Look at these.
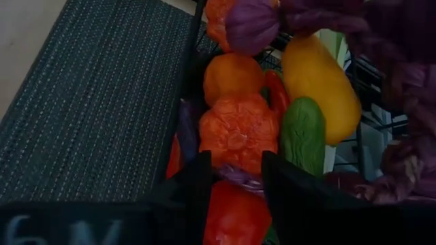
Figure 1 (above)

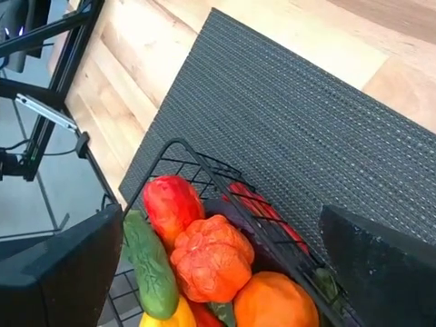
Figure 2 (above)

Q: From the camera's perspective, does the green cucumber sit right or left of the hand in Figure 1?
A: right
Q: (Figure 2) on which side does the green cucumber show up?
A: left
